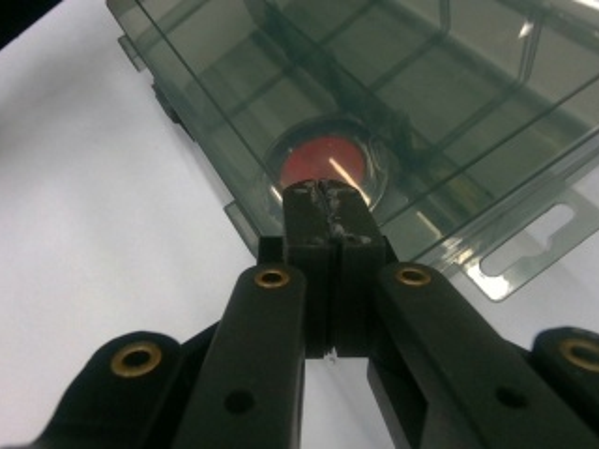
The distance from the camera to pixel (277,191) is 19.3 cm.
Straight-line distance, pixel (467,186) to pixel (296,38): 13.2 cm.
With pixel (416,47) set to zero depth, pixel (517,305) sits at -5.7 cm.
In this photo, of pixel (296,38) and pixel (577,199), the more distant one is pixel (296,38).
